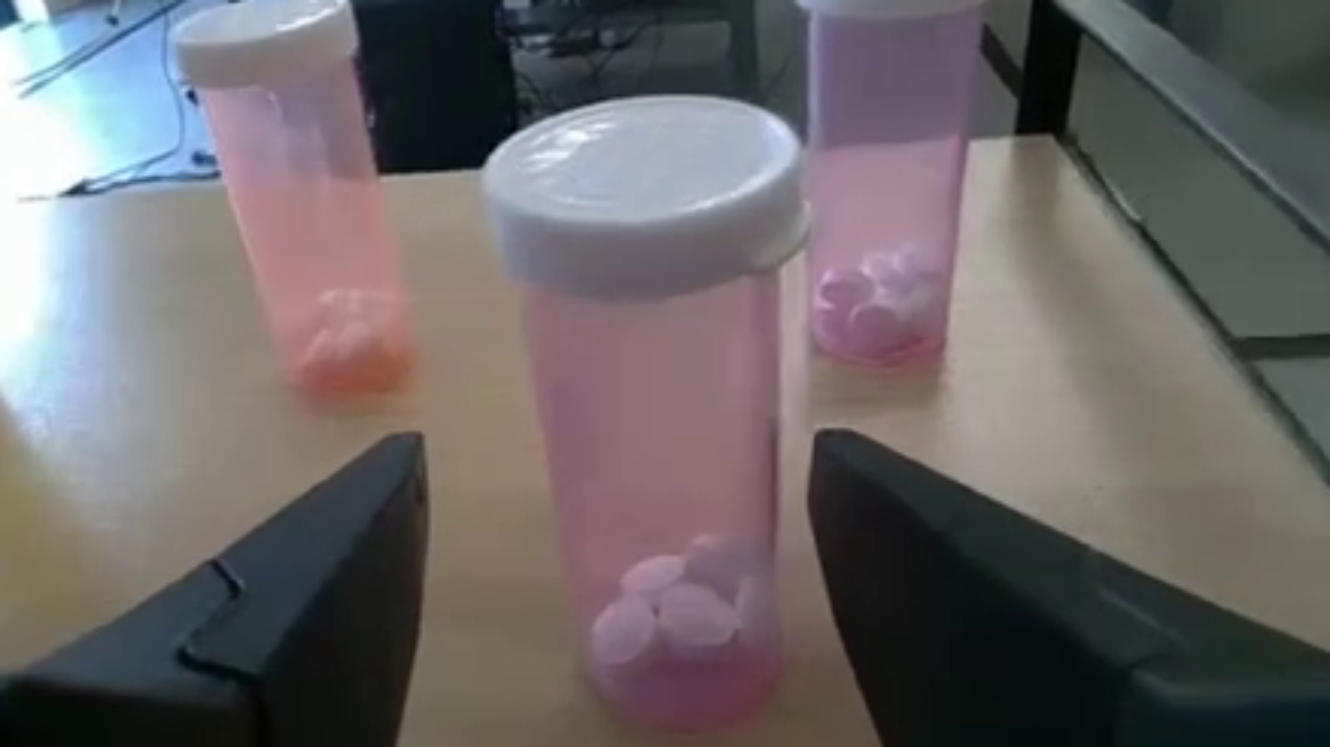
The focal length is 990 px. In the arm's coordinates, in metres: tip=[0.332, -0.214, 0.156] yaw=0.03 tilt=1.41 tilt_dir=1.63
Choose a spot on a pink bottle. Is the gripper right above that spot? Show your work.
Pink bottle: at (651, 411)
Going straight down, the gripper lands at: (637, 467)
Error right in the image ~ 0.002 m
Error up in the image ~ -0.017 m (as if seen from straight overhead; perspective puts the point's pixel above the landing spot)
Image right, in the arm's axes = (cos(yaw), sin(yaw)) = (cos(0.03), sin(0.03)) = (1.000, 0.030)
Image up, in the arm's axes = (-sin(yaw), cos(yaw)) = (-0.030, 1.000)
Move = error right * image right + error up * image up = 0.002 * (1.000, 0.030) + (-0.017) * (-0.030, 1.000) = (0.003, -0.017) m
Target = tip + move = (0.332, -0.214) + (0.003, -0.017) = (0.335, -0.231) m
Length of the move = sqrt(0.003**2 + (-0.017)**2) = 0.017 m
Lined up (within 0.02 m)? 0.017 < 0.02, so yes
